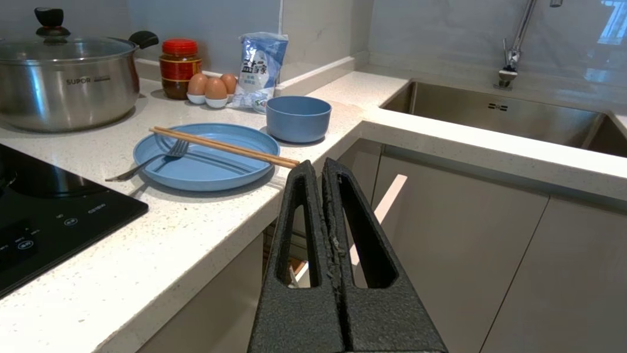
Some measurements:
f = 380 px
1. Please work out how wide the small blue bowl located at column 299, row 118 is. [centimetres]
10.5 centimetres
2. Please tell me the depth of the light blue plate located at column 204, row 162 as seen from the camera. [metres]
0.553 metres
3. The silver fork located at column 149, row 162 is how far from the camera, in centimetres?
49.9 centimetres
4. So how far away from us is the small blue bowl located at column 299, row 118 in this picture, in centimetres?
61.5 centimetres
